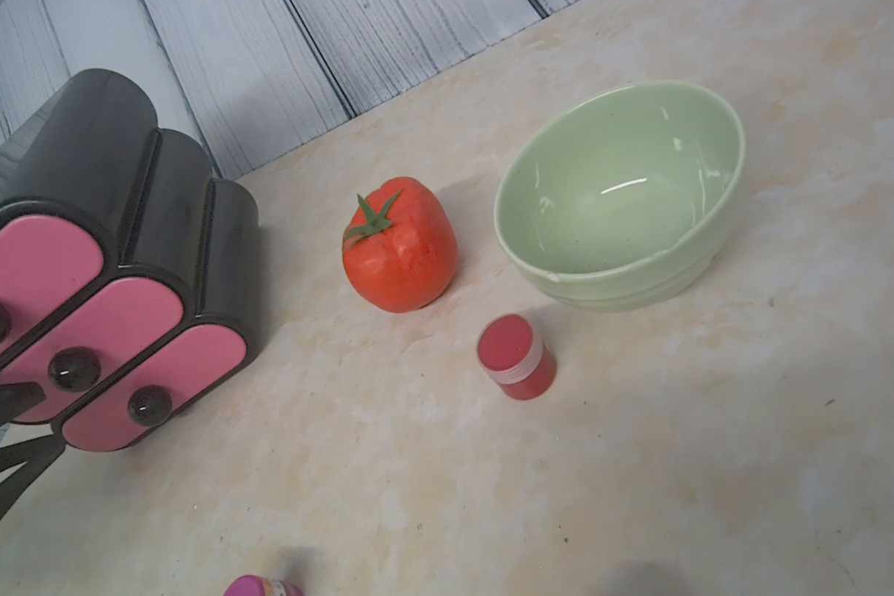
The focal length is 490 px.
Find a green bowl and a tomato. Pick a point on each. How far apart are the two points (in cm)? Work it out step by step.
Green bowl: at (616, 195), depth ≈ 27.6 cm
Tomato: at (396, 244), depth ≈ 29.3 cm
Offset in the image plane ≈ 12.7 cm
Depth offset = 29.3 − 27.6 = 1.7 cm
Distance = √(offset in the image plane² + depth offset²) = √(12.7² + 1.7²) = 12.8 cm
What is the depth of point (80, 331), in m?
0.34
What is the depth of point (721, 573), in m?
0.19
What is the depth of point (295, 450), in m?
0.33
